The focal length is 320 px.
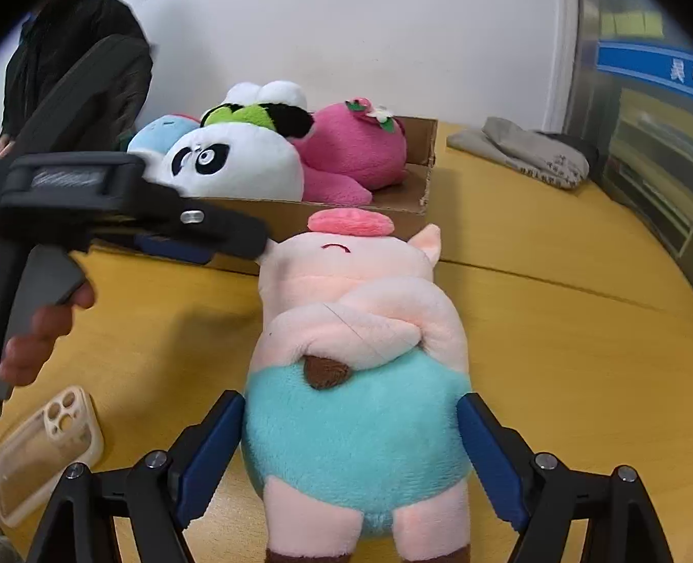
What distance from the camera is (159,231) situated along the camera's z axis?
100mm

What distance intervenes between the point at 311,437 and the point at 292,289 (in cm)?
6.7

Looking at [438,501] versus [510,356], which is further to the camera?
[510,356]

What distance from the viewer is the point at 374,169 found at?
0.364 m

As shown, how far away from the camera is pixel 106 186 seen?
0.082 m

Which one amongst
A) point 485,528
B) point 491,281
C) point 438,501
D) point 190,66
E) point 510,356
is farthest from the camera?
point 190,66

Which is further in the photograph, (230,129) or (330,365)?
(230,129)

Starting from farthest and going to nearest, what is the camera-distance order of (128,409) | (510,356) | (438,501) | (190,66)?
1. (190,66)
2. (510,356)
3. (128,409)
4. (438,501)

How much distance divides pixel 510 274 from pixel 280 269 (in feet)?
0.830

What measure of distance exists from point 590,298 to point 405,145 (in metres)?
0.286

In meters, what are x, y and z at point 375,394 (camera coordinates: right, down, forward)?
(0.011, 0.042, 0.111)

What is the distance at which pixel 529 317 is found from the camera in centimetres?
25.3

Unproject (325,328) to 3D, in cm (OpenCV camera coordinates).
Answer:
(-0.8, 1.8, 11.8)

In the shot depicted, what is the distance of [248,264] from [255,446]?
20.6 centimetres

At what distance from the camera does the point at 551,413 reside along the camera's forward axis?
0.588 feet

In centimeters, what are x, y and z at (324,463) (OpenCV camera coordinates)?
(-0.8, 6.3, 9.7)

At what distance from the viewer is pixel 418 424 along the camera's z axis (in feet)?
0.344

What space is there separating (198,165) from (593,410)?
39.8 cm

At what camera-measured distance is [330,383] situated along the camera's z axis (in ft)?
0.370

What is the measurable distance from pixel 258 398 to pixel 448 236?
29.9 cm

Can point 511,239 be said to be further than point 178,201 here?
Yes

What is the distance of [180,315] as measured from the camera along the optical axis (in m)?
0.253

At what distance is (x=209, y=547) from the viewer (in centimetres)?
11.5
